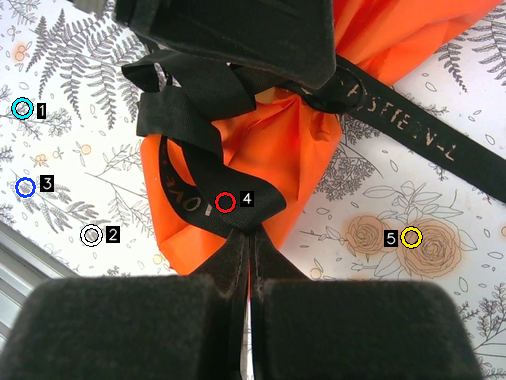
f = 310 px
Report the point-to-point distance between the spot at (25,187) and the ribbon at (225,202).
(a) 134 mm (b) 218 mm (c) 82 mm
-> b
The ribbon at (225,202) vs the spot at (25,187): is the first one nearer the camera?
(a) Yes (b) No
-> a
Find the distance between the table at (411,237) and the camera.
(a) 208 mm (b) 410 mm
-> a
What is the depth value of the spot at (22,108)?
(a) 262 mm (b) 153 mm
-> a
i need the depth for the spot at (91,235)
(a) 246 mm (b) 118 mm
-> a
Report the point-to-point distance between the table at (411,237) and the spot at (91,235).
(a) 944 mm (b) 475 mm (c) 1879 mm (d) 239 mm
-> d
